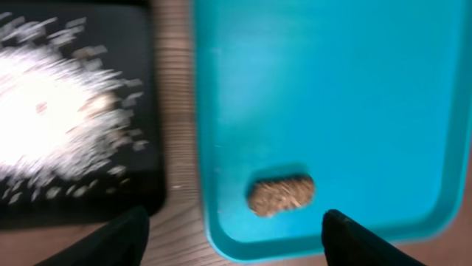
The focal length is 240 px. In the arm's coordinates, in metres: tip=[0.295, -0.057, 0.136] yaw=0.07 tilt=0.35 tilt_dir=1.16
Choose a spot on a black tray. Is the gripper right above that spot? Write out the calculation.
Black tray: at (119, 29)
Going straight down, the gripper lands at: (211, 148)
Gap right in the picture ≈ -0.078 m
Gap up in the picture ≈ 0.105 m
Picture right, in the arm's axes = (cos(yaw), sin(yaw)) = (cos(0.07), sin(0.07)) = (0.998, 0.070)
Picture up, in the arm's axes = (-sin(yaw), cos(yaw)) = (-0.070, 0.998)
Move = gap right × picture right + gap up × picture up = -0.078 × (0.998, 0.070) + 0.105 × (-0.070, 0.998) = (-0.085, 0.099) m
Target = tip + move = (0.295, -0.057) + (-0.085, 0.099) = (0.210, 0.042) m
Distance to move = √((-0.085)² + 0.099²) = 0.130 m
Lined up (within 0.02 m)? 0.130 ≥ 0.02, so no
